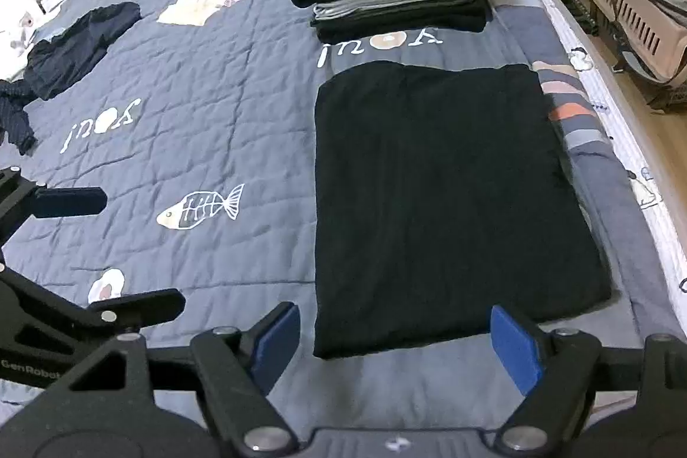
> Which is more close to camera, the black garment @ (x=448, y=213) or the grey quilt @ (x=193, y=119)?
the black garment
> Could you tell me the width of the black garment @ (x=448, y=213)? A rough figure will do.
0.26 metres
